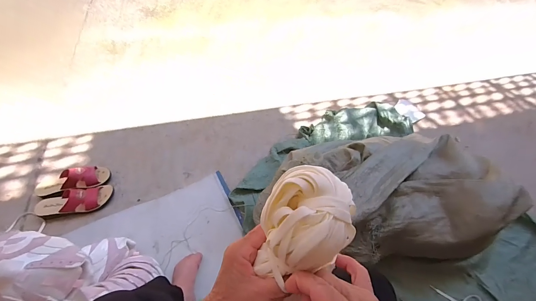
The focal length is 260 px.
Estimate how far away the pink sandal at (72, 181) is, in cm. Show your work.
Endpoints: (35, 188), (110, 172)
Physical size ≈ 27.3 cm
Size in the image = sqrt((110 - 35)^2 + (188 - 172)^2) = 77 px
Distance from the camera = focal length * physical size / size in the image = 260 * 27.3 / 77 = 92.2 cm
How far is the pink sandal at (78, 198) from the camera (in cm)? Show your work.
Endpoints: (35, 205), (111, 196)
Physical size ≈ 25.7 cm
Size in the image = sqrt((111 - 35)^2 + (205 - 196)^2) = 77 px
Distance from the camera = focal length * physical size / size in the image = 260 * 25.7 / 77 = 86.8 cm
